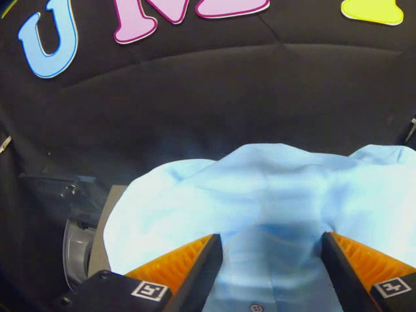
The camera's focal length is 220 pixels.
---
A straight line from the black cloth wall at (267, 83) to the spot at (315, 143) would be 29.2 centimetres long.
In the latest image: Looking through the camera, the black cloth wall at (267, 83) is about 45.9 centimetres away.
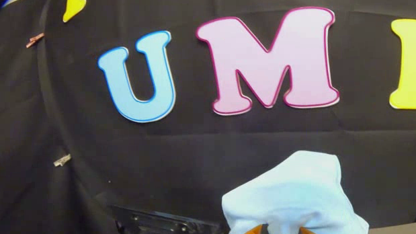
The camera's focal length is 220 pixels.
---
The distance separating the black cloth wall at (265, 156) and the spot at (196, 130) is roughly 23.8 centimetres.
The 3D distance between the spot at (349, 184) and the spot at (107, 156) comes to 101.3 centimetres.
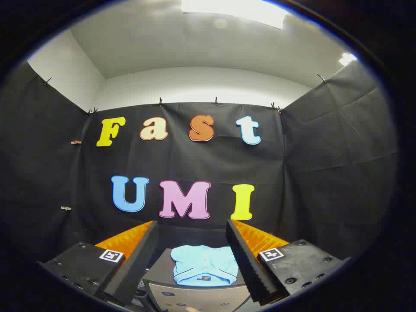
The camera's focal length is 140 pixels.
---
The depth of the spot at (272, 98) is 151.9 centimetres.
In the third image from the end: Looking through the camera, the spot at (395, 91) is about 38.5 centimetres away.
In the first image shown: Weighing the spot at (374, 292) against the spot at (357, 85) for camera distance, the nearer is the spot at (374, 292).
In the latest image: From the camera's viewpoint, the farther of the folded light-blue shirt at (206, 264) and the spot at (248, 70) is the spot at (248, 70).
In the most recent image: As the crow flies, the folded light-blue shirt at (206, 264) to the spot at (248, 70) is 241.1 centimetres.
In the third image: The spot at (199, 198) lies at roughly 92.3 centimetres from the camera.
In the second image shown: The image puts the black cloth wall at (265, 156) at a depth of 65.4 centimetres.
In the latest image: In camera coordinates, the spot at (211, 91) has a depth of 148.3 centimetres.
